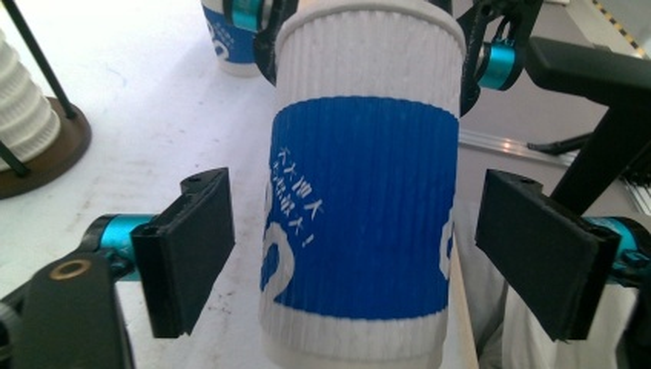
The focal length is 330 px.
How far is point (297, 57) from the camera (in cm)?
8.7
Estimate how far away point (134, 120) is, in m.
0.295
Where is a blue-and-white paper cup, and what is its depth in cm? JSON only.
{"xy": [364, 136], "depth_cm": 7.8}
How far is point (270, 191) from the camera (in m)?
0.091
